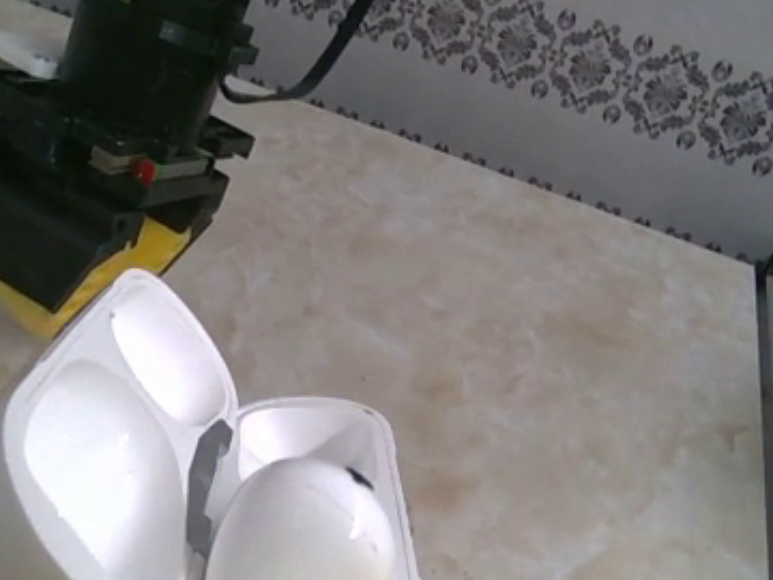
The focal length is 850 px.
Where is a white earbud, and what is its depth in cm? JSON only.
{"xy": [301, 555], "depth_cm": 6.4}
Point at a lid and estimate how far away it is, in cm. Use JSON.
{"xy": [78, 495], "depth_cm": 6.4}
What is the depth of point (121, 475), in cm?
7.0
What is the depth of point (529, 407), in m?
0.45
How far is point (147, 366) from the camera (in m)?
0.09
